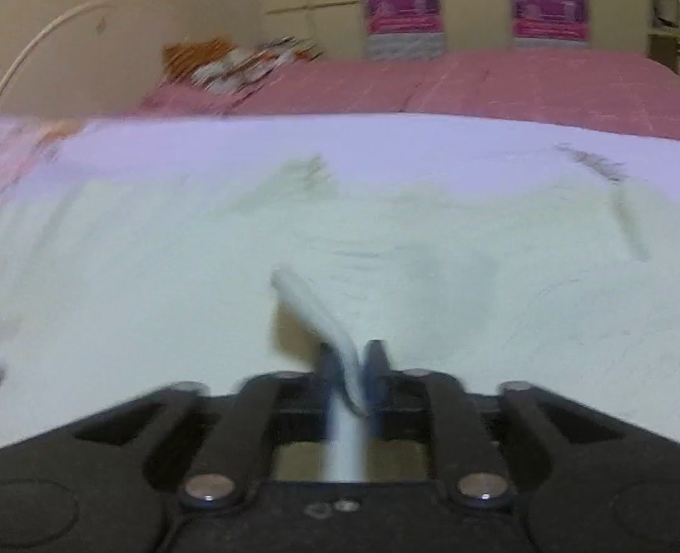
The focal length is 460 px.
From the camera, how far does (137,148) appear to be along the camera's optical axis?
1.226 feet

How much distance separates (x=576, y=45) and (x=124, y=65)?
6.754 feet

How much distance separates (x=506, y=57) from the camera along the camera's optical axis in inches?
57.57

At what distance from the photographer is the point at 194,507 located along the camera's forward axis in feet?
0.178

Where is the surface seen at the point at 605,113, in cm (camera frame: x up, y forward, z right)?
(40.3, 97.5, 67.1)

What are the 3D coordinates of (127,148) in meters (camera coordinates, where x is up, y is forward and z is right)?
(0.112, 0.375, -0.193)

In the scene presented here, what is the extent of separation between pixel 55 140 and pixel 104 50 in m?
1.157

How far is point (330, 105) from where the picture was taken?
1335 mm

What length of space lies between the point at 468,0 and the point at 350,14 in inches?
24.25

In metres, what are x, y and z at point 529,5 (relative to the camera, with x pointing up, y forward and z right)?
(1.307, 1.828, 0.919)

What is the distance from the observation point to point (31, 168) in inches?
15.26

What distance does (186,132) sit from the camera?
1.259ft

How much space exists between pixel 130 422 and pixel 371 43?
2.458 metres

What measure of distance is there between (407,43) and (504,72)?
1.017m

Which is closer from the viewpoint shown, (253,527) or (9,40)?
(253,527)

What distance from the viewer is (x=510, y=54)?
149.4cm

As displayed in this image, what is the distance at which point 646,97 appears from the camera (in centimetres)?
104.6

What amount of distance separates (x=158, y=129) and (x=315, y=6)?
215.0 centimetres

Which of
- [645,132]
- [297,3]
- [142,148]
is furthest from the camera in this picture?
[297,3]

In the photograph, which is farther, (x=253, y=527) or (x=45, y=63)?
(x=45, y=63)

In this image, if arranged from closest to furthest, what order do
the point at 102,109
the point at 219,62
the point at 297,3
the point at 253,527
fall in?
1. the point at 253,527
2. the point at 102,109
3. the point at 219,62
4. the point at 297,3

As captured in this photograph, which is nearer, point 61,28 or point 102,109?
point 61,28

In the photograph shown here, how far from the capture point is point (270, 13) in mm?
2203
